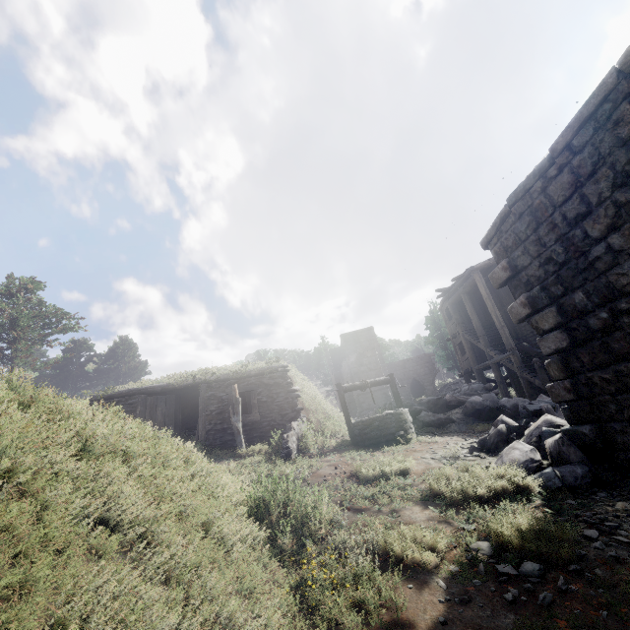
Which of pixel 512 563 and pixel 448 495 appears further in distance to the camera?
pixel 448 495

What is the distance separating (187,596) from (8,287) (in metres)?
33.1

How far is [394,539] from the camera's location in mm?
3828

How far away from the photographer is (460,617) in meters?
2.72

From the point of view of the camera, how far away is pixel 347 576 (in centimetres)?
332

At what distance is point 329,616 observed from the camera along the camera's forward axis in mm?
2801

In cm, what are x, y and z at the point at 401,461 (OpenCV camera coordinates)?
(181, 307, 661)

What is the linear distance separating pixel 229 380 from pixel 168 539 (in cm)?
1033

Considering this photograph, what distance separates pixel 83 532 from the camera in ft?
6.77

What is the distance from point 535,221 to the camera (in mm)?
5602

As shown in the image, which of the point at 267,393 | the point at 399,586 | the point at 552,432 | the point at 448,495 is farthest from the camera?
the point at 267,393

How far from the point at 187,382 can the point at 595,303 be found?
1269cm

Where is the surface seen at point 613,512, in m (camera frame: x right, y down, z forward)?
(3.91, 2.58, 4.12)

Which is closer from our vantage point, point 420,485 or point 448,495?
point 448,495

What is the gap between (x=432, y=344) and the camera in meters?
41.7

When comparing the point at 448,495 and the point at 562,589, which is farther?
the point at 448,495

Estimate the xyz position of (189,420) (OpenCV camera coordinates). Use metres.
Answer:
(-7.86, 6.63, 19.73)

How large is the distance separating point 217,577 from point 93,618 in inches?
47.3

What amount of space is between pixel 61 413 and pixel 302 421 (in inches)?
344

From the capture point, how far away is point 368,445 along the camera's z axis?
30.0ft

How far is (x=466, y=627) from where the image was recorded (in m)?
2.61

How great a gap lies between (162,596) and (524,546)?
361cm

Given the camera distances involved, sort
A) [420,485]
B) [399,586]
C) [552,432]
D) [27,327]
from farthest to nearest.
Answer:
[27,327], [552,432], [420,485], [399,586]
